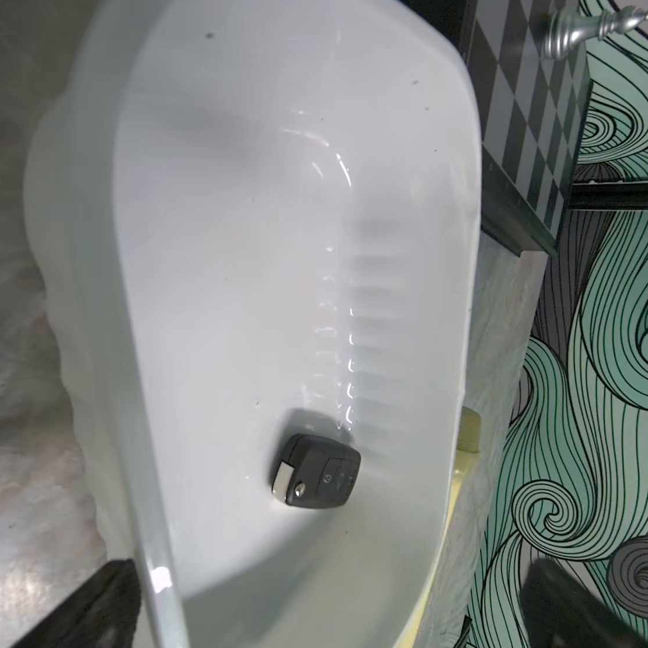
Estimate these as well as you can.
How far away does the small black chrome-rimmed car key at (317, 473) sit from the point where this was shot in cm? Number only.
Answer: 19.6
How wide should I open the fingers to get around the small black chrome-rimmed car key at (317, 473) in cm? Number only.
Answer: 3.4
